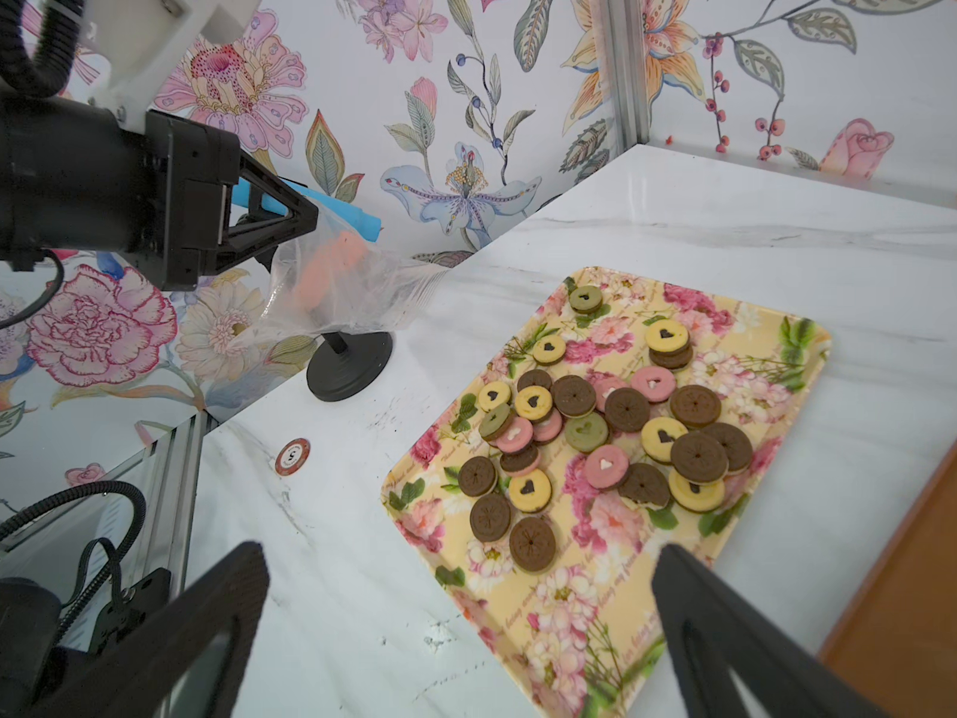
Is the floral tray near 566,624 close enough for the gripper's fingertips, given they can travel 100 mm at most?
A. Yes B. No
B
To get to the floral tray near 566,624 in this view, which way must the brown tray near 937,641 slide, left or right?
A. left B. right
A
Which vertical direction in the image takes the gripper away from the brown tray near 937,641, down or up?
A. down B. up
B
